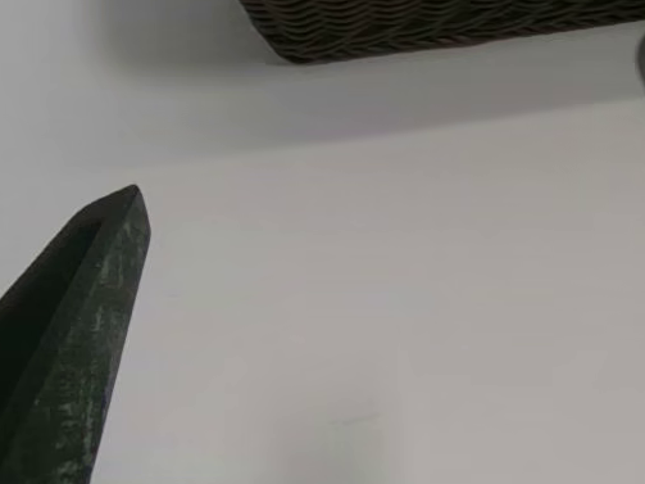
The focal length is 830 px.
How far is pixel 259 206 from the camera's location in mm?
342

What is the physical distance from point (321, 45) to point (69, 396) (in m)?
0.30

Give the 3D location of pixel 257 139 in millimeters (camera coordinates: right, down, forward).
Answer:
(-27, -45, 363)

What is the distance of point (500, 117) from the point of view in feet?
1.16

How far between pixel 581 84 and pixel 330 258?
0.14 m

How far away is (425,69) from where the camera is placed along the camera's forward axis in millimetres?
377

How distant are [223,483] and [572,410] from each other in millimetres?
119

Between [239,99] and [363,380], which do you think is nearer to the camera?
[363,380]

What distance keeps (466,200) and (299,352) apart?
0.09 meters

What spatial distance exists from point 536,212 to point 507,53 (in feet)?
0.30

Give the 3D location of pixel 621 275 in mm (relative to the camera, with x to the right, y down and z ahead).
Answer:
(112, 12, 300)

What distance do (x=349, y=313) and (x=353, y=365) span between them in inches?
0.85

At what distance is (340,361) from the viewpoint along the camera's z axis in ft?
0.97

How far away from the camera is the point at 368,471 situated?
0.27m

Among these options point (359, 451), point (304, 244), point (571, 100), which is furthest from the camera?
point (571, 100)

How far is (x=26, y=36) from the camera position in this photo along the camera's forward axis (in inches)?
16.65

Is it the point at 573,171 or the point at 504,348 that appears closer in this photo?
the point at 504,348

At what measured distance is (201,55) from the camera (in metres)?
0.40

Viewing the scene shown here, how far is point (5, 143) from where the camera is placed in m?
0.38

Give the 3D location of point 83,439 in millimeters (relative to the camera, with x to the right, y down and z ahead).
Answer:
(-27, 23, 97)

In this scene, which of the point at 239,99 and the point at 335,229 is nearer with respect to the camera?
the point at 335,229

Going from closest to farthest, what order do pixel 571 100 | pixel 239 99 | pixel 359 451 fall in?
pixel 359 451 < pixel 571 100 < pixel 239 99

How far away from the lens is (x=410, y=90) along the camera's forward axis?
0.37 meters
